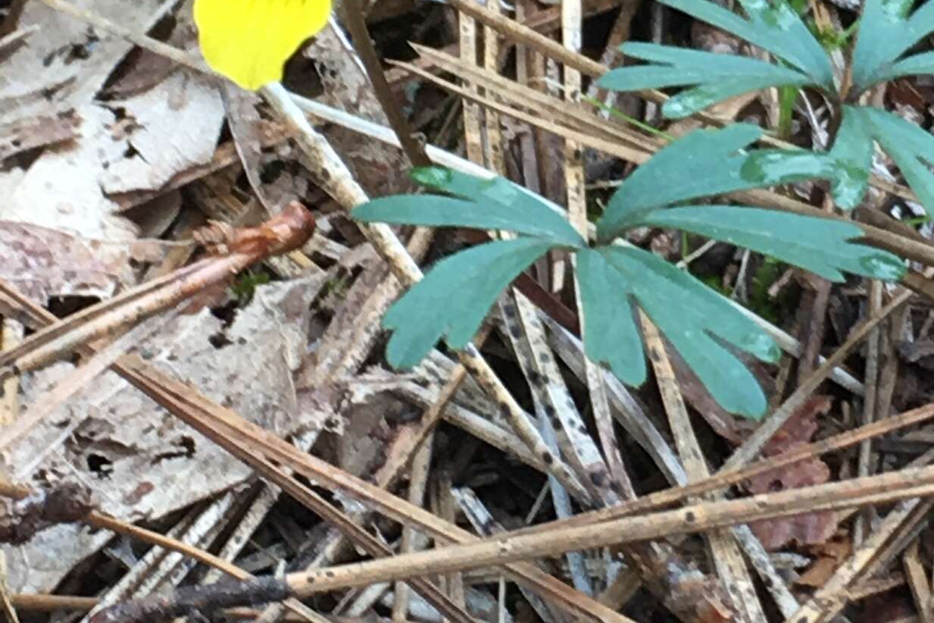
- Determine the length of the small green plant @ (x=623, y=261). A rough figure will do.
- around 3 cm
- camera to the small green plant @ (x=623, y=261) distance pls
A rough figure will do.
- around 11 cm
